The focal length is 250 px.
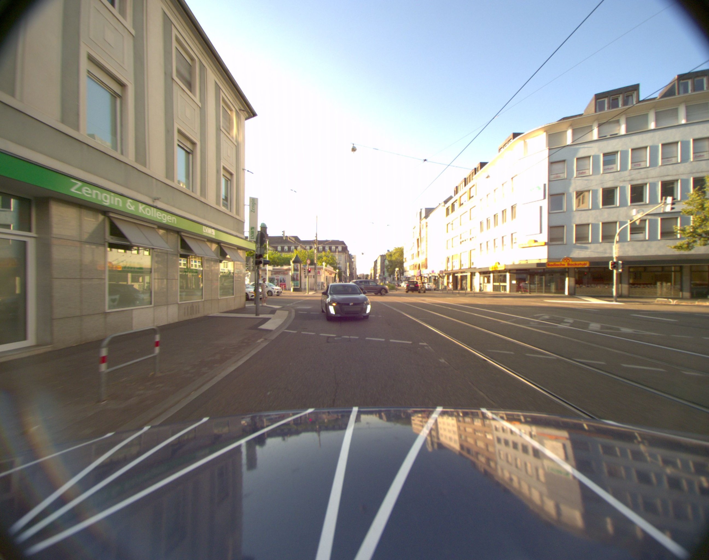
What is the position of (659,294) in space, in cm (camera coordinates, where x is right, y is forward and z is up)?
(2536, 2082, -94)

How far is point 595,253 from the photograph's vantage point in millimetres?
22414

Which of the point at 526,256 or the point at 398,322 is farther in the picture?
the point at 526,256

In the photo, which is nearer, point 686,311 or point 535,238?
point 686,311

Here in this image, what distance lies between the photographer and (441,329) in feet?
27.4

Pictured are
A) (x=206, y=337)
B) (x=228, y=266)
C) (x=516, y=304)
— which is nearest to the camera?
(x=206, y=337)

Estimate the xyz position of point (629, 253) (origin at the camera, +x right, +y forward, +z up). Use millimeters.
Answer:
(23633, 21473, 2483)

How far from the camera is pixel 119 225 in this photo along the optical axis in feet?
21.8

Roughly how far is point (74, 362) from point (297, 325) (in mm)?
5586

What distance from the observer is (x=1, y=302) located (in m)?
4.82

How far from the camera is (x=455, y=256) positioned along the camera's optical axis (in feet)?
145

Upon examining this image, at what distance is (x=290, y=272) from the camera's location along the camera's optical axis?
4368 cm

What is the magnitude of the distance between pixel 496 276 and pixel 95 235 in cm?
3467

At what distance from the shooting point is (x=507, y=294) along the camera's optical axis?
2712 cm

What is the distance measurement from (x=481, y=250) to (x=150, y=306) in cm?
3618

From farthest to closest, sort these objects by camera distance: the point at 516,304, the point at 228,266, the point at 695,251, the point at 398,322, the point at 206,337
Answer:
the point at 695,251
the point at 516,304
the point at 228,266
the point at 398,322
the point at 206,337

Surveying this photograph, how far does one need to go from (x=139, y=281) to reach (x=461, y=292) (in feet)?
113

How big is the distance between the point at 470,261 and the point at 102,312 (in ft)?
131

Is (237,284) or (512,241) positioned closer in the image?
(237,284)

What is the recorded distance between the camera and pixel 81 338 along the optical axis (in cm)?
585

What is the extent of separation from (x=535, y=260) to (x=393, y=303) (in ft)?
55.9

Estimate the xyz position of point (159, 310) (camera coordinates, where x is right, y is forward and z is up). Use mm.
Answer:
(-6383, 8100, -889)

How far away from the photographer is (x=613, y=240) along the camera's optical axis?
866 inches
